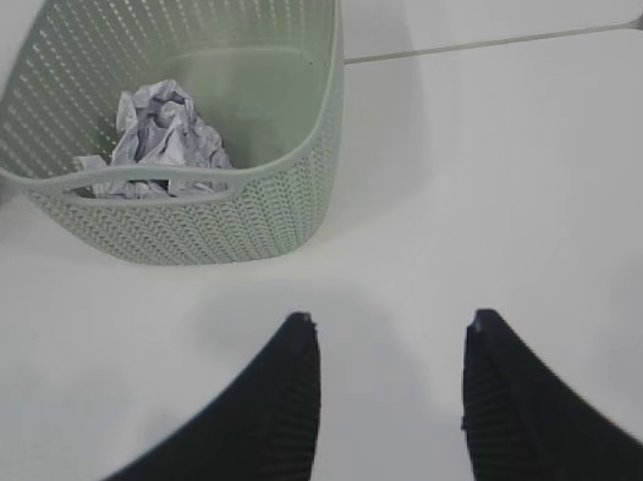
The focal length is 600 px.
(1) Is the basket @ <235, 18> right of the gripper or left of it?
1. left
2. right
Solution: 1
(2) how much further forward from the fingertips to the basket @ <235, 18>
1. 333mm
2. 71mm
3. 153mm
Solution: 1
